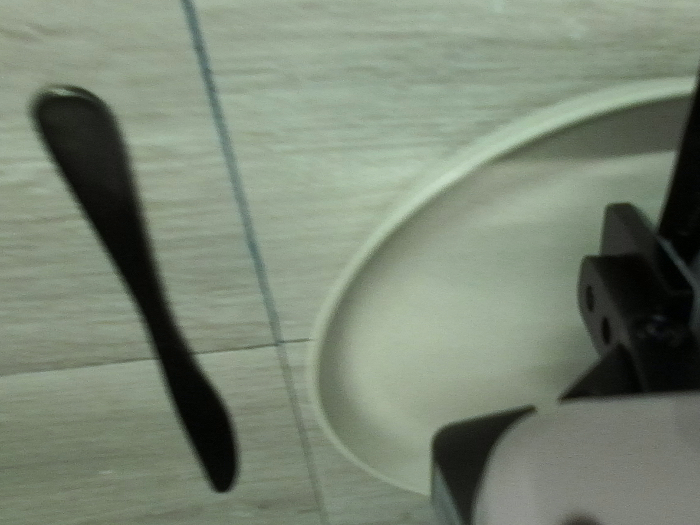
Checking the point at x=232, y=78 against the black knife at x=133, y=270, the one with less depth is the point at x=232, y=78.
